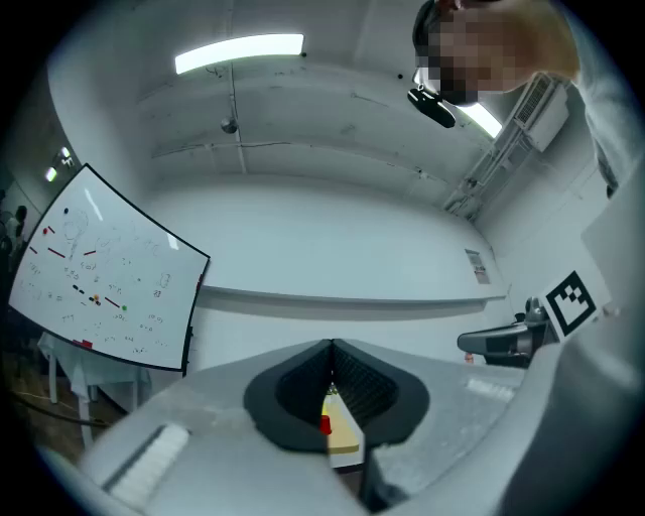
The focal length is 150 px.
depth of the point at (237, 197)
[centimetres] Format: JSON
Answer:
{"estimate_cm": 150.5}
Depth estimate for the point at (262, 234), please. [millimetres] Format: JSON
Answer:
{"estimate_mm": 1299}
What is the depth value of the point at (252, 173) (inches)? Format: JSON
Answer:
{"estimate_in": 69.7}
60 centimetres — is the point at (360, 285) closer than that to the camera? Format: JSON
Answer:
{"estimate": false}
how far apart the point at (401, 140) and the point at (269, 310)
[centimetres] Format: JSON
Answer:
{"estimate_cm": 236.8}
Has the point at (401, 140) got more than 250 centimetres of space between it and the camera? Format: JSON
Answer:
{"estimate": false}
